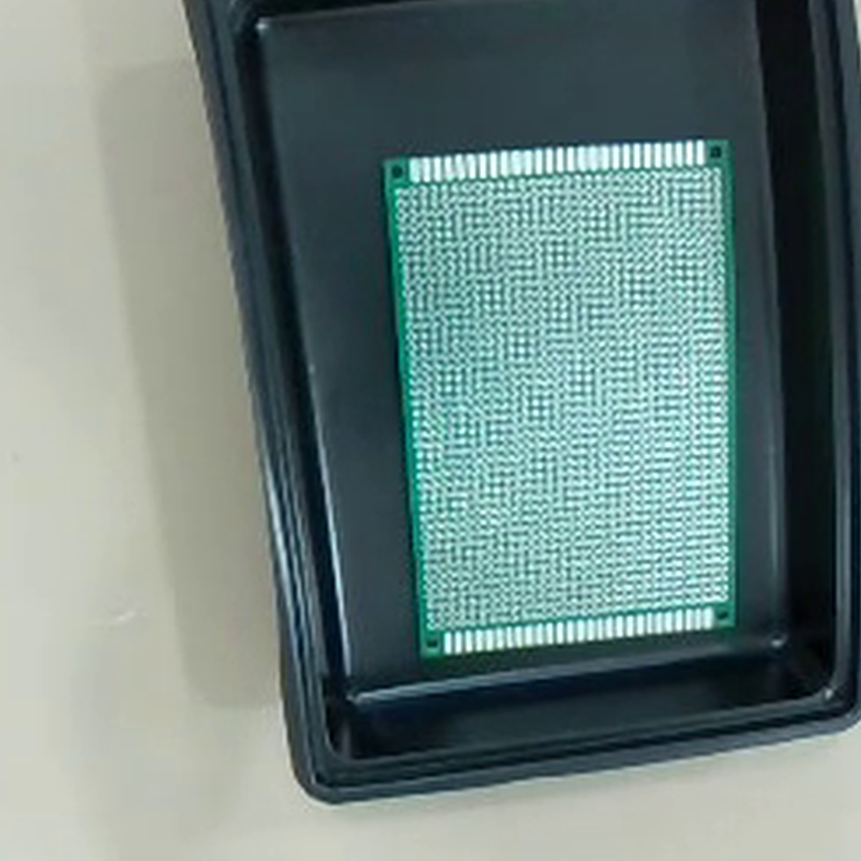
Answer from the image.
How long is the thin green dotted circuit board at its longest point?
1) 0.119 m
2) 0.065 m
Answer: 1) 0.119 m
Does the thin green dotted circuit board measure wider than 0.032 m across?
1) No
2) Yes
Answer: 2) Yes
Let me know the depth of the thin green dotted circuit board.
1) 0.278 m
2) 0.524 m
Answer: 1) 0.278 m
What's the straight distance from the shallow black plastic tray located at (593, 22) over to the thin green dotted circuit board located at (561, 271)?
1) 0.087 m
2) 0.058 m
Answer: 2) 0.058 m
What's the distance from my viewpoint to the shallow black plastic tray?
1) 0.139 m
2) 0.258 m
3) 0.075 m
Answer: 2) 0.258 m
